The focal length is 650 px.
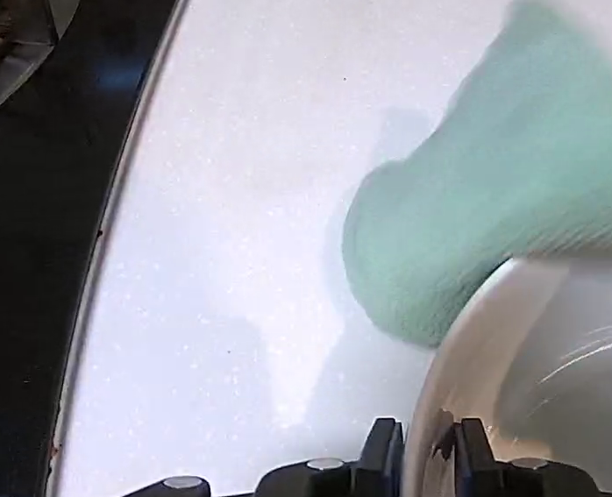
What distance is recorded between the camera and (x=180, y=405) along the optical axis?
7.74 inches

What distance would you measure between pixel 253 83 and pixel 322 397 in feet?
0.461

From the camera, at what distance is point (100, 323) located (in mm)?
212

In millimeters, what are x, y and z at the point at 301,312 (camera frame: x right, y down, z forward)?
(-2, 21, 214)

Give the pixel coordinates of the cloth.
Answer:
(561, 167)

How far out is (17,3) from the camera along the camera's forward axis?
0.821 feet

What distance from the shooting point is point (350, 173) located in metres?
0.247

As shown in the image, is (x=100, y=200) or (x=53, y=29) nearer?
(x=100, y=200)

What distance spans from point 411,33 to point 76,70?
0.505 feet

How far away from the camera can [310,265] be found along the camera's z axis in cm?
22.4

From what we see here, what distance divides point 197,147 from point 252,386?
0.333ft

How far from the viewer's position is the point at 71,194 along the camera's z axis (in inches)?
9.25

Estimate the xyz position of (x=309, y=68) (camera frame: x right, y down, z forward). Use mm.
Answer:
(0, -78, 279)

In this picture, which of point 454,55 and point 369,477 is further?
point 454,55

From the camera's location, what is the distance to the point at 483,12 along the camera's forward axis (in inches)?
11.98

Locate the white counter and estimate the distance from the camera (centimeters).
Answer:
[342,62], 28.1 centimeters

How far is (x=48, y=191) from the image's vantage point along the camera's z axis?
0.774 feet

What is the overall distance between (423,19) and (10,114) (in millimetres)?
194

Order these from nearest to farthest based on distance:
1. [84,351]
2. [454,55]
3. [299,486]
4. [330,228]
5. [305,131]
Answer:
[299,486] → [84,351] → [330,228] → [305,131] → [454,55]
